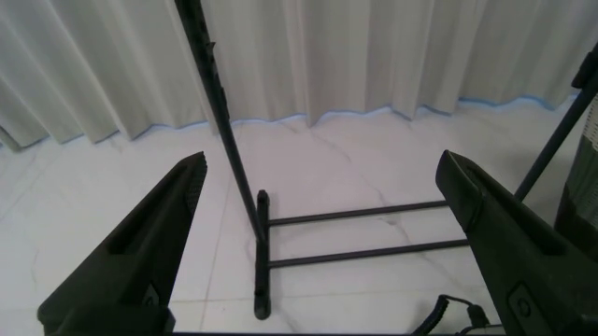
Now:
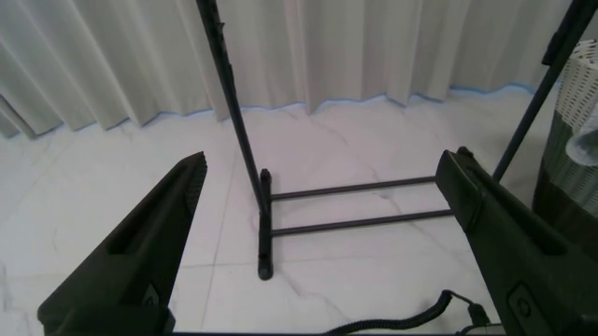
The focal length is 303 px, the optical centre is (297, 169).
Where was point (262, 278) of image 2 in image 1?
[258, 317]
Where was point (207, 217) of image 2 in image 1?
[200, 243]
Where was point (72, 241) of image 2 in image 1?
[53, 270]
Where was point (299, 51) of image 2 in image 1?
[299, 62]
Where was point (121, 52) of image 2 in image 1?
[110, 62]
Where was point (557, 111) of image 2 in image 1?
[585, 137]
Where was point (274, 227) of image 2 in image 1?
[272, 257]
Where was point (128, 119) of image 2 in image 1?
[118, 131]
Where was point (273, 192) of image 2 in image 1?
[271, 217]
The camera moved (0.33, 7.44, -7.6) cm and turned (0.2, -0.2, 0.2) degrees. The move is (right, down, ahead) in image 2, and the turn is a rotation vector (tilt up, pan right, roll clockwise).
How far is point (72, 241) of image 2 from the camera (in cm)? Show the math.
In image 1: (53, 270)
Lens distortion: small
Corrected for the turn = (53, 270) rotated by (-0.2, 0.2, -0.2) degrees = (55, 272)
Disparity in y = 272 - 241 = 31 px
Pixels from centre = 272 - 169 = 103 px
Depth = (focal length · move down - pixels from centre · move ahead) / disparity = (303 · 7.44 - 103 · (-7.6)) / 31 = (2254.32 - (-782.8)) / 31 = 3037.12 / 31 = 98.0 cm
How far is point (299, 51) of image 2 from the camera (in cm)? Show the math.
In image 1: (299, 62)
Lens distortion: small
Corrected for the turn = (299, 62) rotated by (-0.2, 0.2, -0.2) degrees = (300, 63)
Disparity in y = 63 - 51 = 12 px
Pixels from centre = 63 - 169 = -106 px
Depth = (focal length · move down - pixels from centre · move ahead) / disparity = (303 · 7.44 - (-106) · (-7.6)) / 12 = (2254.32 - 805.6) / 12 = 1448.72 / 12 = 120.7 cm
